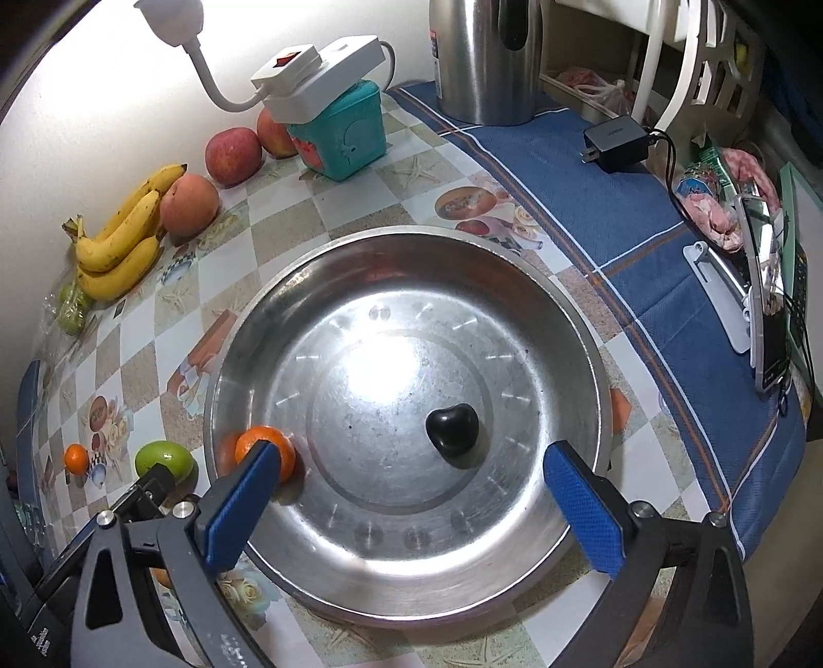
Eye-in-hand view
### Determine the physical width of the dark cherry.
2.7 centimetres.

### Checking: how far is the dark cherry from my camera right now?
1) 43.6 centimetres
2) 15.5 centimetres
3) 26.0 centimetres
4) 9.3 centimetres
2)

